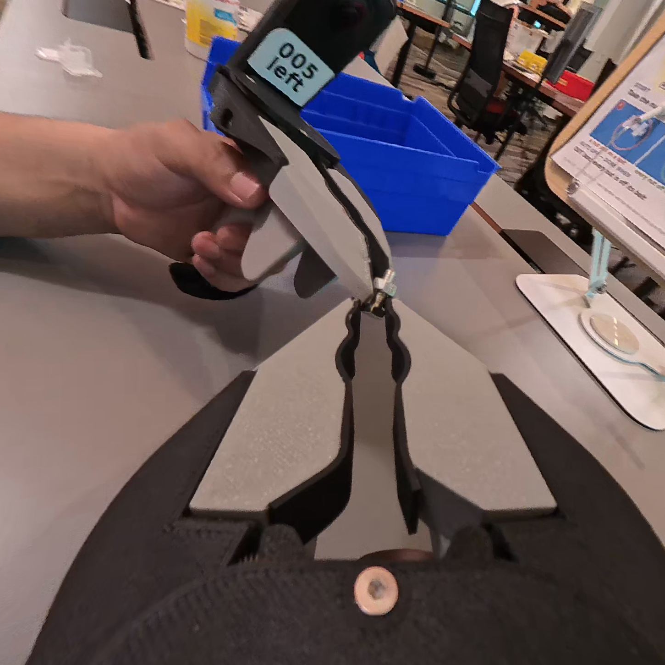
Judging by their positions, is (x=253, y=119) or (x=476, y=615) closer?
(x=476, y=615)

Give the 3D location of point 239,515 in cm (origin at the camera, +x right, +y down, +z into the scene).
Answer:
(-1.5, 3.1, 6.5)

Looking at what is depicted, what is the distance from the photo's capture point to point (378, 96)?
51.0cm

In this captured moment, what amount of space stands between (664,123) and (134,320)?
1.512 ft

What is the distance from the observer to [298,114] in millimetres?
235

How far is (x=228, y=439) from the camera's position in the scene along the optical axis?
7.9 cm

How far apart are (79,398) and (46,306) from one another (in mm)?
78

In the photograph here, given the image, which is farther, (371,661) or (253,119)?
(253,119)

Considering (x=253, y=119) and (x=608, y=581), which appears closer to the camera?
(x=608, y=581)

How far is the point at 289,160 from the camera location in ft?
0.514

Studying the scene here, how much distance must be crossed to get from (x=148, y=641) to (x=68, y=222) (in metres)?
0.274

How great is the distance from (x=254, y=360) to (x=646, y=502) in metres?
0.321

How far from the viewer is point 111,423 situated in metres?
0.217

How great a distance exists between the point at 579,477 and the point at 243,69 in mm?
251

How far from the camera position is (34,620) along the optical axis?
158 mm

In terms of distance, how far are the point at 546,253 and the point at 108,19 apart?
32.95 inches

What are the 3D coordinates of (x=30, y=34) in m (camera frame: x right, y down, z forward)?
(-0.398, -0.401, 0.555)

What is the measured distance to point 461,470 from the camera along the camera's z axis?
0.221 feet

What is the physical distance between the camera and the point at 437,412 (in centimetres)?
8.1

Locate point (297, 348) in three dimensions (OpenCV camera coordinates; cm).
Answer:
(-0.9, 0.5, 10.6)

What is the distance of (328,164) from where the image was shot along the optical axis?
21.3 cm
